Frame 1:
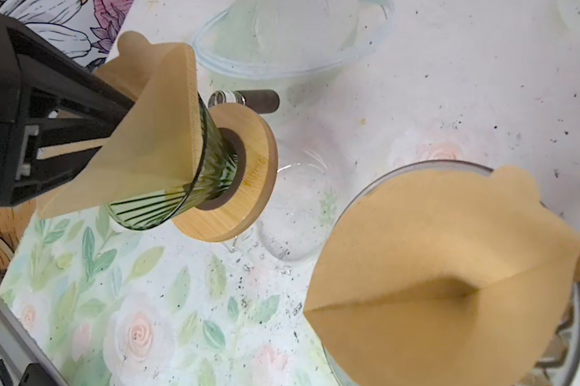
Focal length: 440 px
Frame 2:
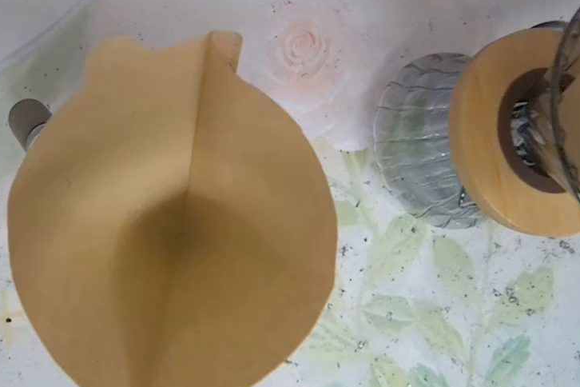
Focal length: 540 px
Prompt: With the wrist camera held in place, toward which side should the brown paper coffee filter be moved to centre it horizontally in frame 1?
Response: left

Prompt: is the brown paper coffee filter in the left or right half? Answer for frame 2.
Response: left

